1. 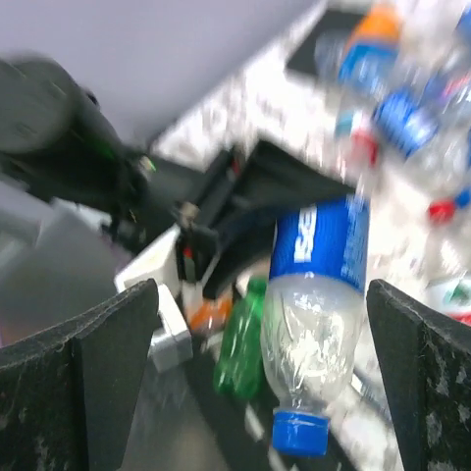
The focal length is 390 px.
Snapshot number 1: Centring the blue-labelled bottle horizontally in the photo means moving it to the left.
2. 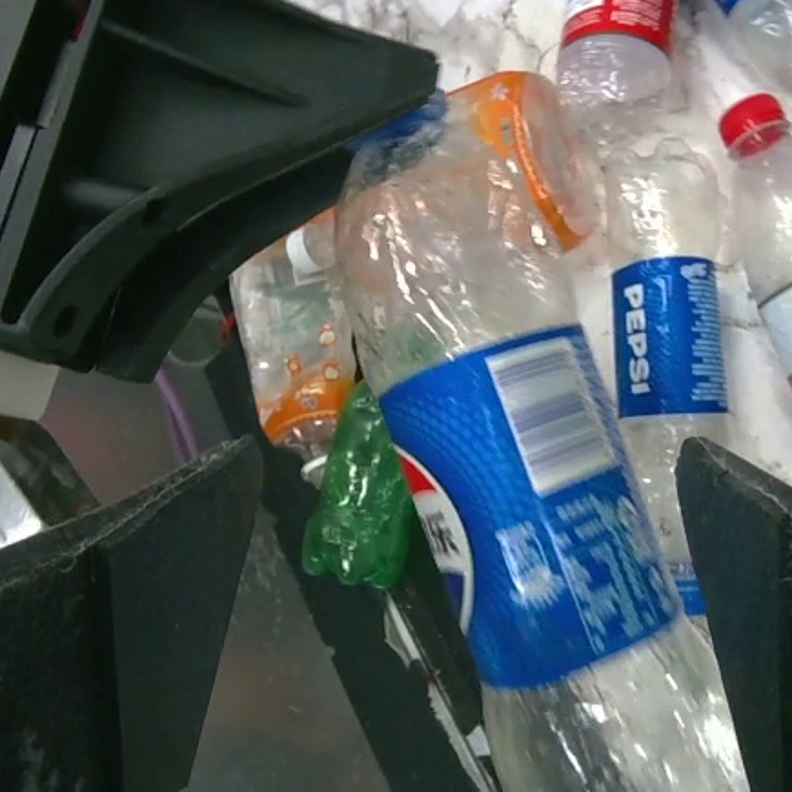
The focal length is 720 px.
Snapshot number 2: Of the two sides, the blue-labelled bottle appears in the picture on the right.
